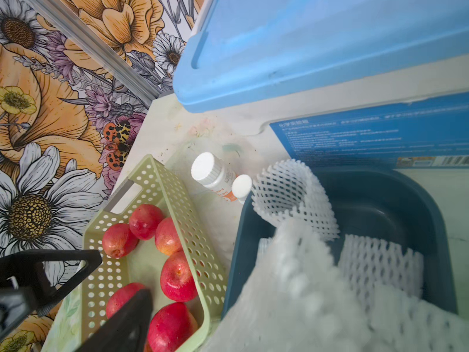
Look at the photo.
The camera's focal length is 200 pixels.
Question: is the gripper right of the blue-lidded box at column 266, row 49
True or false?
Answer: False.

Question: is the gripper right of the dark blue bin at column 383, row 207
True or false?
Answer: False.

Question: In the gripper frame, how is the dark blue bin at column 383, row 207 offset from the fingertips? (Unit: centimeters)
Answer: right by 14.9, down by 2.0, forward by 10.6

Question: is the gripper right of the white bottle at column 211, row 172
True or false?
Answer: True.

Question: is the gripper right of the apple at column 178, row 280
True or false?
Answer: True.

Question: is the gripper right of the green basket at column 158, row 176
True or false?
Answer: True.

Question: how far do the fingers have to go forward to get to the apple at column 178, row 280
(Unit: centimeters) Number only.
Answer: 11.1

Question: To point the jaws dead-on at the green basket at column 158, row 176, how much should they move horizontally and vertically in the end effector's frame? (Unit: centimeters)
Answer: left by 12.5, down by 4.4

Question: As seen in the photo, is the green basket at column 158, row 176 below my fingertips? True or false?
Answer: False.

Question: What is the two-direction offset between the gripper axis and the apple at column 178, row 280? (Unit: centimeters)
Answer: left by 7.4, down by 12.8

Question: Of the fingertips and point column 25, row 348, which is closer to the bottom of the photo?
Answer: Point column 25, row 348.

